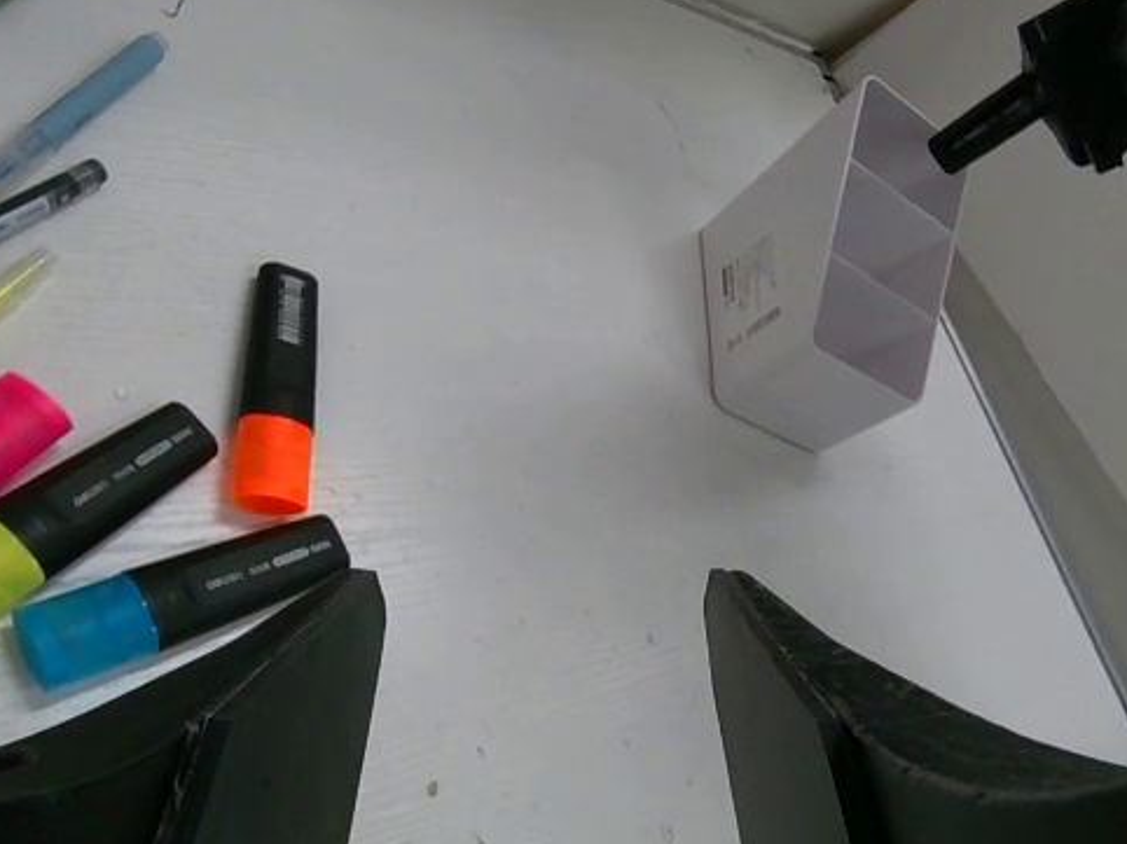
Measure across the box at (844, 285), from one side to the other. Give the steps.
Actual size: about 15.0 cm
Edges: (751, 184), (925, 373)
Apparent size = sqrt((925 - 751)^2 + (373 - 184)^2) = 257 px
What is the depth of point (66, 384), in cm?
30.0
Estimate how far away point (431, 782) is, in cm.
32.2
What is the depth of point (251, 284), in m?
0.360
